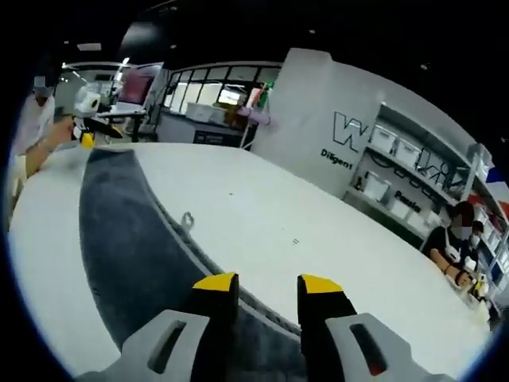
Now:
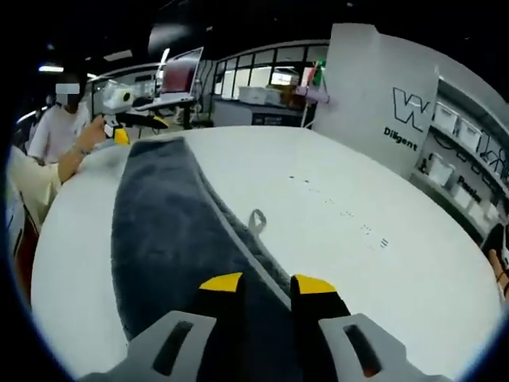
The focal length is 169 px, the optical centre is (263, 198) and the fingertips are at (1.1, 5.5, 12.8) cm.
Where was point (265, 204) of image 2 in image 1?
[196, 212]
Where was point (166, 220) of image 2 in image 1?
[123, 219]
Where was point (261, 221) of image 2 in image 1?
[190, 221]
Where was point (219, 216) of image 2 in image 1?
[164, 221]
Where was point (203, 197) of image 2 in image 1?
[151, 205]
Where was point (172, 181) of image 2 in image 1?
[125, 188]
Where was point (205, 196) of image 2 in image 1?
[152, 203]
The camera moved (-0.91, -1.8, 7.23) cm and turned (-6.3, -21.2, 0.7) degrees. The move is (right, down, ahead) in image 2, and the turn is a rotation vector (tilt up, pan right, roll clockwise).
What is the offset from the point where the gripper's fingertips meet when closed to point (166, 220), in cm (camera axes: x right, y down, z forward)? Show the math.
In image 1: (123, 219)
Lens distortion: too large to triangulate
Estimated depth ~ 18.9 cm
Right of the camera ~ -12.4 cm
Down from the camera ~ 2.7 cm
Offset = (right, down, depth) - fingertips = (-12.4, 2.7, 18.9) - (1.1, 5.5, 12.8) = (-13.5, -2.8, 6.1) cm
Between the fingers? no
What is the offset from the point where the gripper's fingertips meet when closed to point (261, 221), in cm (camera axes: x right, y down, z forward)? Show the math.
In image 1: (190, 221)
Lens distortion: too large to triangulate
Estimated depth ~ 22.8 cm
Right of the camera = (x - centre x) * depth / focal length = (261 - 263) * 22.8 / 169 = -0.3 cm
Down from the camera = (y - centre y) * depth / focal length = (221 - 198) * 22.8 / 169 = 3.1 cm
Offset = (right, down, depth) - fingertips = (-0.3, 3.1, 22.8) - (1.1, 5.5, 12.8) = (-1.4, -2.4, 10.0) cm
Between the fingers? no
